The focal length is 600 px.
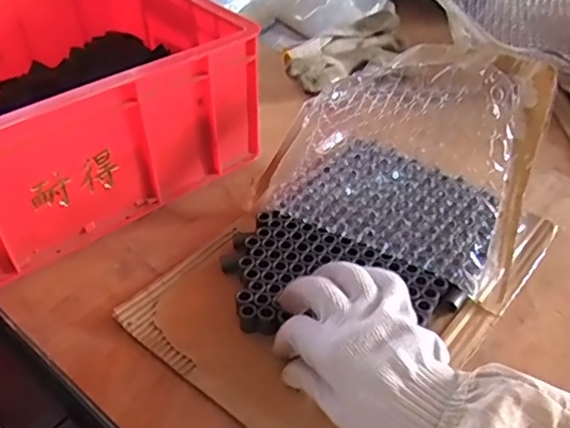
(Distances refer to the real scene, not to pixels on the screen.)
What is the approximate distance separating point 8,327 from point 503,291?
0.38 m

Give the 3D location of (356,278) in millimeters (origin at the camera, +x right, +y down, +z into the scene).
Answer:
(49, 45, 410)

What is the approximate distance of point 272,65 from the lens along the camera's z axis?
0.81m

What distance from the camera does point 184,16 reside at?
0.62 meters

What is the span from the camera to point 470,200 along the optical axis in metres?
0.46

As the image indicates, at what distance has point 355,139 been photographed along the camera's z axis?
50.6 cm

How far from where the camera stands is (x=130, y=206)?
0.56 meters

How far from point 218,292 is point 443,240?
7.33 inches

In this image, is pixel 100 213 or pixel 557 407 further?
pixel 100 213

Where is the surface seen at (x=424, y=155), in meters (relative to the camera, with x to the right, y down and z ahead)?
(0.110, -0.046, 0.471)

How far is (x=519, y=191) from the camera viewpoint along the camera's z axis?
465 mm

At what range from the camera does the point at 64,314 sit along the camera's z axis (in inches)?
19.02

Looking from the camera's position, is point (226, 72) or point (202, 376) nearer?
point (202, 376)

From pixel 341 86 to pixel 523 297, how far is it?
24.2 centimetres

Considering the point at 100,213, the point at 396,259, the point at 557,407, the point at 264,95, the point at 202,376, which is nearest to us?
the point at 557,407

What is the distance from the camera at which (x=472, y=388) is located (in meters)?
0.34

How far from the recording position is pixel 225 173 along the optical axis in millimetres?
618

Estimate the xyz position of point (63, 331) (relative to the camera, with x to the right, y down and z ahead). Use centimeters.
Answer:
(-17.4, 9.2, 46.8)

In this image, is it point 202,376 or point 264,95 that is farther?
point 264,95

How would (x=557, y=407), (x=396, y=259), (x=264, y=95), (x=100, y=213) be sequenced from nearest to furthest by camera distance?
(x=557, y=407)
(x=396, y=259)
(x=100, y=213)
(x=264, y=95)

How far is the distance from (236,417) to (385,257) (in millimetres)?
179

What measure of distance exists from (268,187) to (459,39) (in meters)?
0.44

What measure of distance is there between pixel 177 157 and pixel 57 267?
0.15 m
